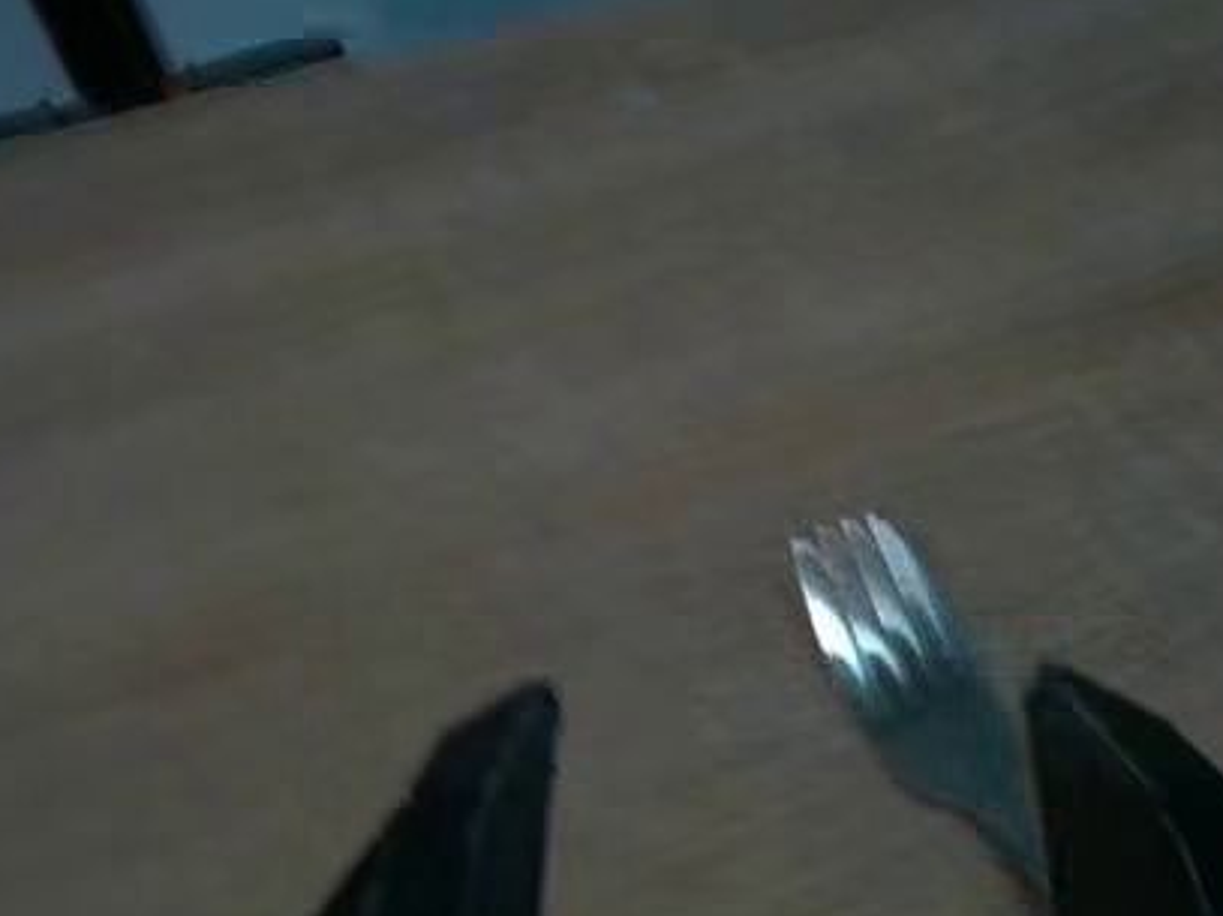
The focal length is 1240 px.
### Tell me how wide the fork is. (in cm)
Just about 2.1 cm.

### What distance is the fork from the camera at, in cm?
Approximately 20.3 cm.

